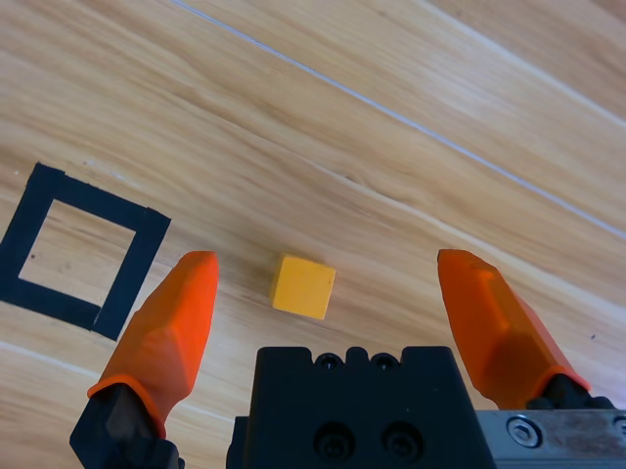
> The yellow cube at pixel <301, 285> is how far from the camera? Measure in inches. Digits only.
10.7
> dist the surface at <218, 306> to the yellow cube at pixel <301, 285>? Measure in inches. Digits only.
3.0
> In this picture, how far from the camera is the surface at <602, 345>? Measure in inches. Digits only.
14.4
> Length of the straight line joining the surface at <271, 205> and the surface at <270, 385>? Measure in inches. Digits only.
9.5
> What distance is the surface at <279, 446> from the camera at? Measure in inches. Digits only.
2.5
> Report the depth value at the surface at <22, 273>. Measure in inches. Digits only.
10.9
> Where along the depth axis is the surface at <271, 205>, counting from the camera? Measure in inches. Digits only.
12.1
